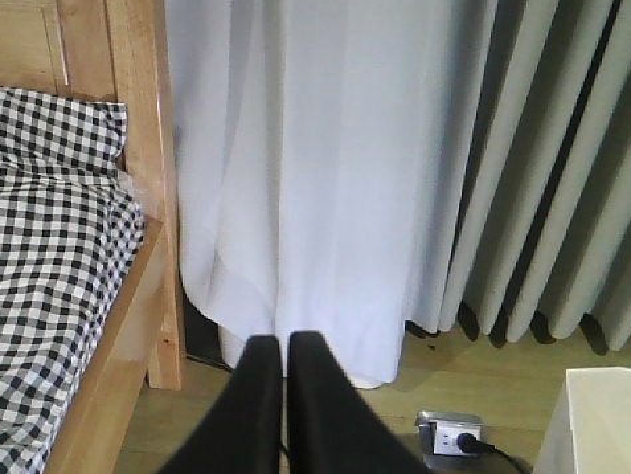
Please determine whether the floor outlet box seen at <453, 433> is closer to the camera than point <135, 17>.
No
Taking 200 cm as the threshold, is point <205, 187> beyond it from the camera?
No
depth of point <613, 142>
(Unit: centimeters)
Approximately 120.1 cm.
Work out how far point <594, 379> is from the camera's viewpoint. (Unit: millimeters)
The depth is 771 mm.
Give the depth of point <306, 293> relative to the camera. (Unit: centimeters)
Maybe 114.1 cm.
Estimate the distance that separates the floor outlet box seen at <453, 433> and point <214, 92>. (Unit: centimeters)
roughly 74.4 cm
